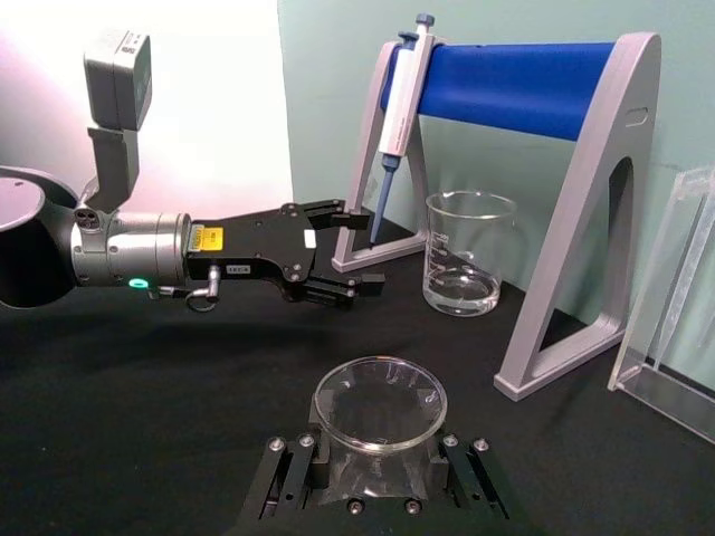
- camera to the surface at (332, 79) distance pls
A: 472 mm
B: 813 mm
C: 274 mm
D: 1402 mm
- B
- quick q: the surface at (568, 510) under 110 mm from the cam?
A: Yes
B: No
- B
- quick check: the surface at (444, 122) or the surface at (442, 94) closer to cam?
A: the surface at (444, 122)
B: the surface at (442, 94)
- B
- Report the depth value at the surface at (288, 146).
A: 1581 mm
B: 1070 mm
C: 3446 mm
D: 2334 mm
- B
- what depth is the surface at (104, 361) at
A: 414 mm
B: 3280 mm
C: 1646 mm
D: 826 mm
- A
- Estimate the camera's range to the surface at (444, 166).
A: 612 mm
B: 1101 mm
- A
